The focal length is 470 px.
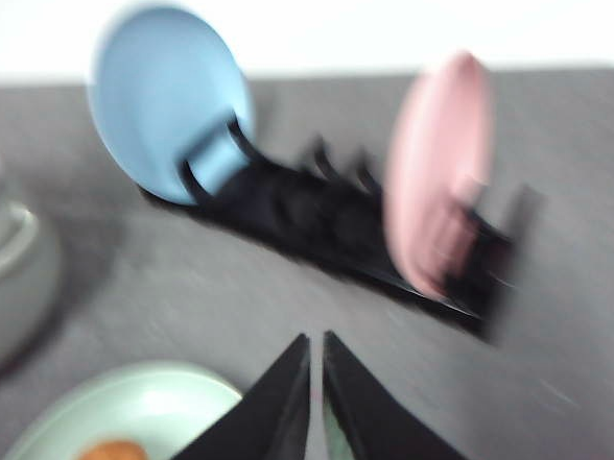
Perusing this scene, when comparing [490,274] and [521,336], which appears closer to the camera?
[521,336]

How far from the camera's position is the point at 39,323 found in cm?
41.7

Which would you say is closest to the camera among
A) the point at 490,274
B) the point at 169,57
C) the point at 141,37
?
the point at 490,274

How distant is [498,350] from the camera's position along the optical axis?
401mm

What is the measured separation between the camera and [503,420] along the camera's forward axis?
1.179ft

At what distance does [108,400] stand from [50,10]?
0.627m

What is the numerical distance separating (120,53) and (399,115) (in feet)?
1.219

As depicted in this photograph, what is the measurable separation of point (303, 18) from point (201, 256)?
0.416 m

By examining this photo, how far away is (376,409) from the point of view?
85mm

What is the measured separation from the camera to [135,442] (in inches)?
14.08

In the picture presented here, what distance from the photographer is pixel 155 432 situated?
362 millimetres

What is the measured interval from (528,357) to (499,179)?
0.234 m

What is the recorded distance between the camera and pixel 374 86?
0.726m

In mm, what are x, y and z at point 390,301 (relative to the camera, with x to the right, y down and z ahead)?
(78, 68, 444)

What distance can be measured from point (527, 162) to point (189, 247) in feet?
1.355

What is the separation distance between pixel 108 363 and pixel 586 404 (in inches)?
15.53

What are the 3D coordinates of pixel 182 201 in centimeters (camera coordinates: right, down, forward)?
(-13.5, -3.1, 51.5)

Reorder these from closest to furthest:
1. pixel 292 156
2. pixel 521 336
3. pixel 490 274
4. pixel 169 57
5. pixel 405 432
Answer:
pixel 405 432
pixel 521 336
pixel 490 274
pixel 169 57
pixel 292 156

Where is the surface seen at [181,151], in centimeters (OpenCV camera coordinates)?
(-14.0, -8.7, 52.9)

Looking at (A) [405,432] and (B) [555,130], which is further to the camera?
(B) [555,130]

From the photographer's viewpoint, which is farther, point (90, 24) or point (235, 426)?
point (90, 24)

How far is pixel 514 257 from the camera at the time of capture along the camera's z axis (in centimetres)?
46.9

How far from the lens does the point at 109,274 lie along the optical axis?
487mm
